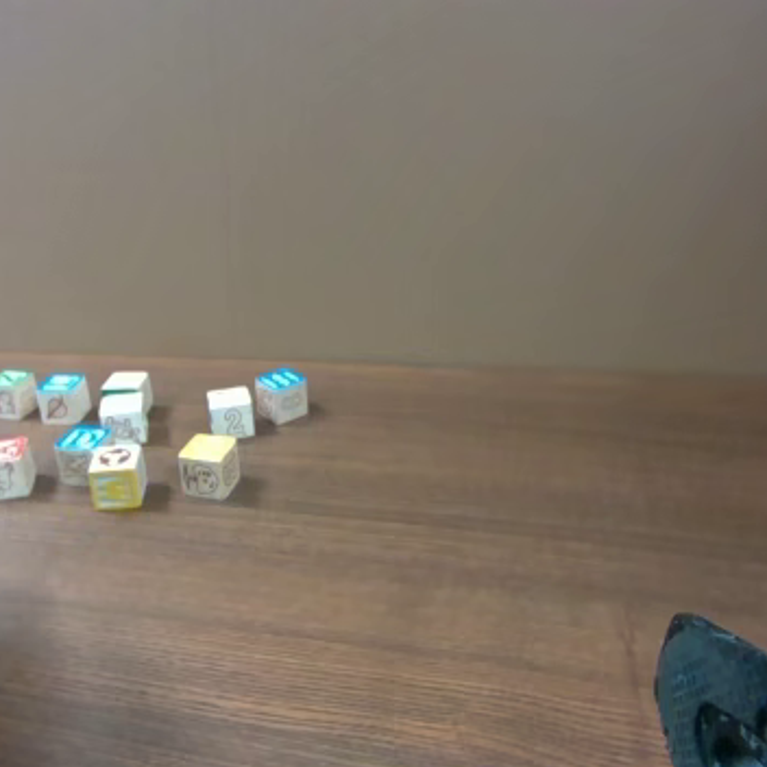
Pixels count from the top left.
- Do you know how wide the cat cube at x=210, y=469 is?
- Around 3.7 cm, I'd say.
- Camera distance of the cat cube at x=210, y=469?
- I'd say 44.8 cm.
